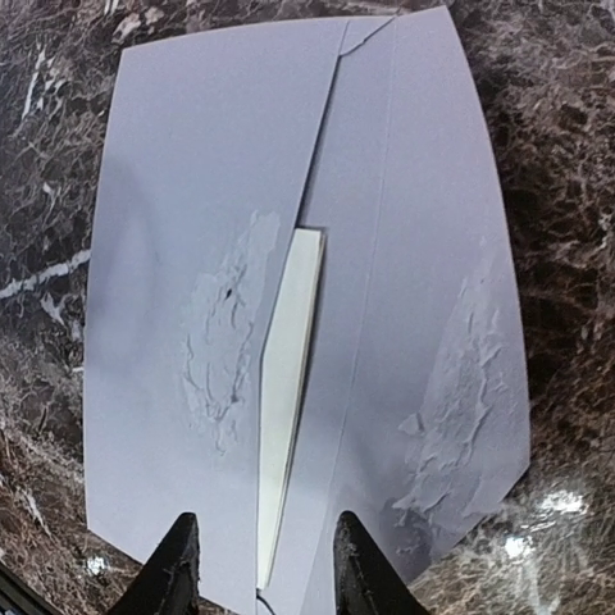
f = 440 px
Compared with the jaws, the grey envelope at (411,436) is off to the right.
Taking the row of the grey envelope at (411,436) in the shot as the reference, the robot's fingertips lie below it.
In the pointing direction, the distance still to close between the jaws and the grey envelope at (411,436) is 27 millimetres.
